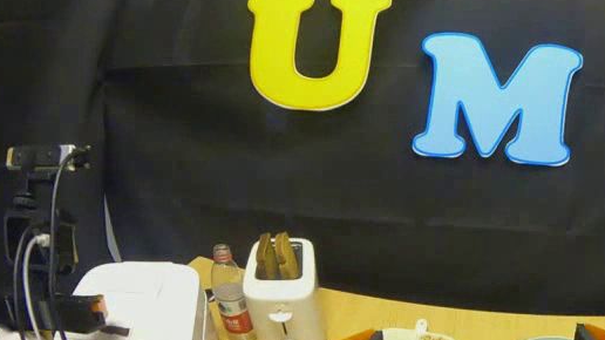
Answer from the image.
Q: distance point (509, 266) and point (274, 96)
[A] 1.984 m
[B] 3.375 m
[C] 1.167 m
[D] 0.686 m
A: [D]
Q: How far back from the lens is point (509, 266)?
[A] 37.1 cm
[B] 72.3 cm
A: [B]
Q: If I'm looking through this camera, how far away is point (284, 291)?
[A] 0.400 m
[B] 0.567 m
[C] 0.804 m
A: [B]
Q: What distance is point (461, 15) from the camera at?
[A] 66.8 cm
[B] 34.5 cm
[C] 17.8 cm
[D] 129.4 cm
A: [A]
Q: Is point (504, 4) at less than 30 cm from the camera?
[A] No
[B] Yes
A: [A]
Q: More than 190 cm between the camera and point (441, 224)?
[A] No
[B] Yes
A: [A]
